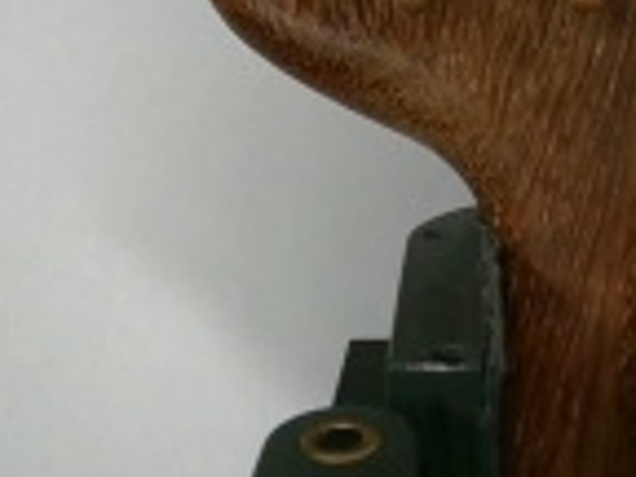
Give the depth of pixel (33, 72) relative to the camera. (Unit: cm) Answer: It's roughly 22.4 cm from the lens.
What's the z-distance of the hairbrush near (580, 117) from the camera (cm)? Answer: The depth is 8.4 cm.
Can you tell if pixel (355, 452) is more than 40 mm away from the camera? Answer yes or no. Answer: Yes.
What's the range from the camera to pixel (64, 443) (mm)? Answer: Estimated at 182 mm.
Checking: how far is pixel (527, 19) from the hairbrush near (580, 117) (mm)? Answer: It comes to 10 mm.
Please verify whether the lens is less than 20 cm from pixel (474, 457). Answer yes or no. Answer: Yes.
